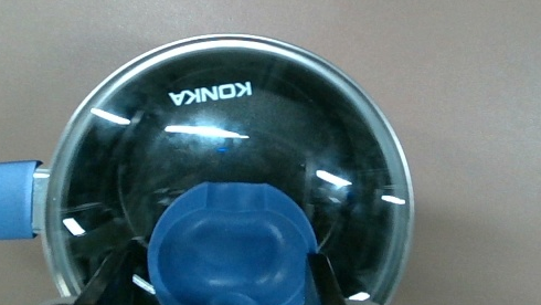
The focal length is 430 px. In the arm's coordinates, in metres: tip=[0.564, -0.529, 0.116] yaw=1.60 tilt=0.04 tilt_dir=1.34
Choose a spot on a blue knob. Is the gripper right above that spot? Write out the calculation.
Blue knob: at (232, 255)
Where the gripper would land: (218, 271)
Offset right in the picture ≈ 0.005 m
Offset up in the picture ≈ 0.013 m
Picture right, in the arm's axes = (cos(yaw), sin(yaw)) = (cos(1.60), sin(1.60)) = (-0.029, 1.000)
Picture up, in the arm's axes = (-sin(yaw), cos(yaw)) = (-1.000, -0.029)
Move = offset right × picture right + offset up × picture up = 0.005 × (-0.029, 1.000) + 0.013 × (-1.000, -0.029) = (-0.013, 0.005) m
Goal = tip + move = (0.564, -0.529) + (-0.013, 0.005) = (0.551, -0.524) m
Distance to move = √((-0.013)² + 0.005²) = 0.014 m
Lined up (within 0.02 m)? 0.014 < 0.02, so yes
